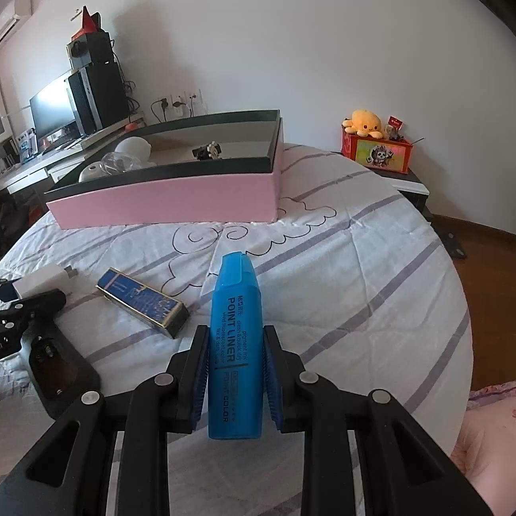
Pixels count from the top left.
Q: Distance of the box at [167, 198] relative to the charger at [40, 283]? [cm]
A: roughly 13.4 centimetres
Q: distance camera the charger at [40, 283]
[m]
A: roughly 0.153 metres
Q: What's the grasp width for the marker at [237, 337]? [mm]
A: roughly 23 millimetres
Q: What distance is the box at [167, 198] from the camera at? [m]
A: roughly 0.205 metres
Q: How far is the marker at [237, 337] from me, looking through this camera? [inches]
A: roughly 4.0 inches
